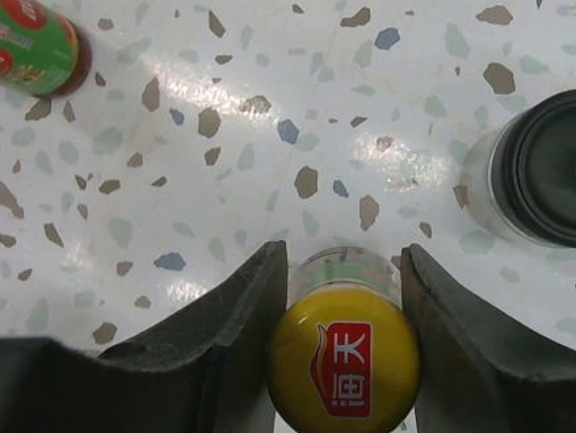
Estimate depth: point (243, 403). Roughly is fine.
88 mm
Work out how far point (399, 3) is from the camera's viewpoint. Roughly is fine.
300 mm
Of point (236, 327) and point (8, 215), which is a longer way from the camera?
point (8, 215)
